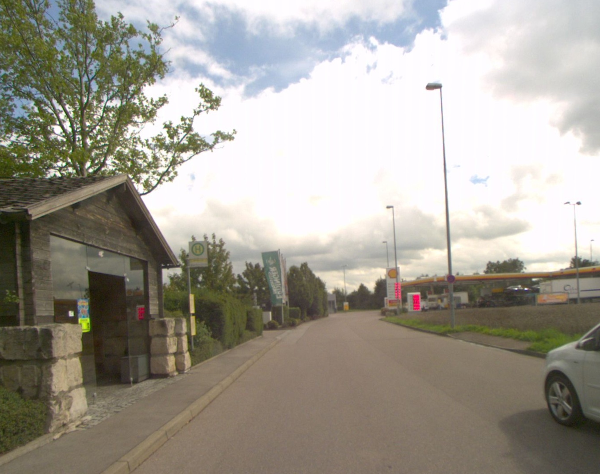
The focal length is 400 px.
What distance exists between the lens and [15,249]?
5.01m

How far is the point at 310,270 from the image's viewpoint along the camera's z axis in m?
50.7

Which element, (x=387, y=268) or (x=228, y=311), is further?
(x=387, y=268)

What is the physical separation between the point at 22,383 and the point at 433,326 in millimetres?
22758

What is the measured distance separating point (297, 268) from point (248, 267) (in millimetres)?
5323

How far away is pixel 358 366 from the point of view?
35.5ft

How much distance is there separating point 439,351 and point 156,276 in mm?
9877

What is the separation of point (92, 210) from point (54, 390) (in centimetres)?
328

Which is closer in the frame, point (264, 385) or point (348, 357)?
point (264, 385)

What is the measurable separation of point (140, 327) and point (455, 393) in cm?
693

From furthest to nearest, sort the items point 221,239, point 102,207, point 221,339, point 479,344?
point 221,239 → point 479,344 → point 221,339 → point 102,207

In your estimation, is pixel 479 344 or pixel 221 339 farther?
pixel 479 344

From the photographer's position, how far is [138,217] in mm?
8191

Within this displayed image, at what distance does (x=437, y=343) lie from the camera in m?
16.5

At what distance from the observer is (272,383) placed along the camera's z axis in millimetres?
8738

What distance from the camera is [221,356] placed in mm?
12556

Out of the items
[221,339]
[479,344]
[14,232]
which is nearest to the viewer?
[14,232]

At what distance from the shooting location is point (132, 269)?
9597 millimetres

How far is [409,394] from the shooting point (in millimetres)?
7244

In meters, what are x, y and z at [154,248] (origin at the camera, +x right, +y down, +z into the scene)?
(-3.13, 0.29, 9.01)

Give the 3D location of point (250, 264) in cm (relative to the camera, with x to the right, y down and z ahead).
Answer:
(-532, 318, 4483)

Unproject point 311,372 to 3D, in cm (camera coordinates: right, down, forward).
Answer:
(33, 351, 1007)

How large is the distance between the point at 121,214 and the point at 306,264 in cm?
4280
